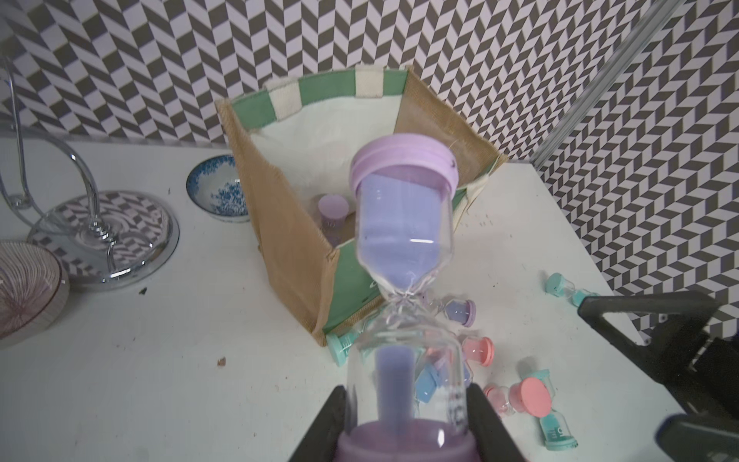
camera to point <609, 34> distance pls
I'd say 564 mm.

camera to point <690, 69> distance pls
I'd say 504 mm.

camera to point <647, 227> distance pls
I'd say 594 mm.

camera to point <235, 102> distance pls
I'd say 244 mm.

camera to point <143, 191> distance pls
I'd say 415 mm.

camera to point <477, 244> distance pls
I'd say 568 mm.

